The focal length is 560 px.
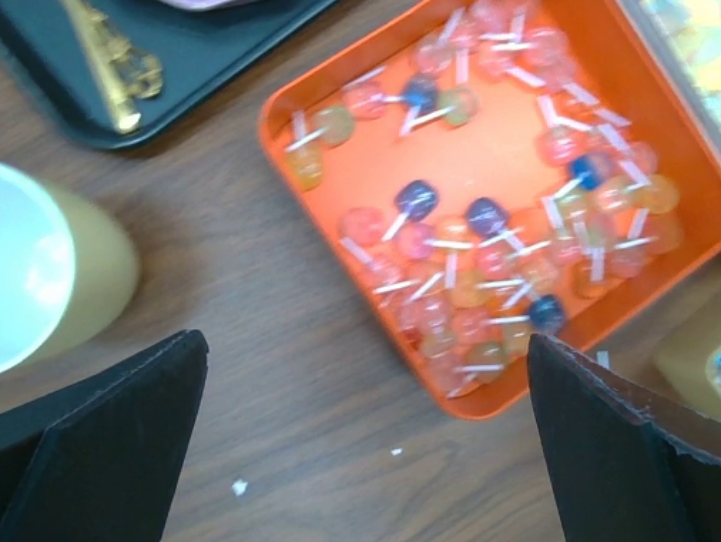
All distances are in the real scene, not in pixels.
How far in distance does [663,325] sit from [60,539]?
32.2cm

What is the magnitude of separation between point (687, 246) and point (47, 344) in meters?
0.311

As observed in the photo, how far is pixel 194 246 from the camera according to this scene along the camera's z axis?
0.311 metres

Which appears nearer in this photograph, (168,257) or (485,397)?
(485,397)

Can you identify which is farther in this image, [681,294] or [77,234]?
[681,294]

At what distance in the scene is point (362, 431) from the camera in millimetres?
312

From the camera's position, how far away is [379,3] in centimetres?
31.6

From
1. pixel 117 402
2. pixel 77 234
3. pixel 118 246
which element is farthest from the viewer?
pixel 118 246

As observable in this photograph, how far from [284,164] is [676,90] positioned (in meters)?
0.204

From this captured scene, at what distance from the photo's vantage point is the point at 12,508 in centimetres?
7.5

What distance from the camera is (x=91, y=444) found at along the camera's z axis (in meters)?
0.094

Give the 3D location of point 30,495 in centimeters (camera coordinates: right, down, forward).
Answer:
(-4.5, 3.0, 7.9)

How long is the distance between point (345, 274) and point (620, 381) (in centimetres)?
21.7

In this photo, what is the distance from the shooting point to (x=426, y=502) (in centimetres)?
31.2

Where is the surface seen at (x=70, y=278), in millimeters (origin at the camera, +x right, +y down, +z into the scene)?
(-106, 3, 209)

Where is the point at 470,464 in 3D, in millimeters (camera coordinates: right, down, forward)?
(63, 109, 313)

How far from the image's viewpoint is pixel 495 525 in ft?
1.027

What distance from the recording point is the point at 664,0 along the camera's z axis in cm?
31.1

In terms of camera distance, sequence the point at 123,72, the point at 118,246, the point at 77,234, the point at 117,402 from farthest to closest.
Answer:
the point at 123,72, the point at 118,246, the point at 77,234, the point at 117,402

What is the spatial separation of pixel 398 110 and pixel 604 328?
0.162m

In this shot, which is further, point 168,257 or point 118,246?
point 168,257

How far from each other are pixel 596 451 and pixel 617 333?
244mm

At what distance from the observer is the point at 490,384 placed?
0.301 metres
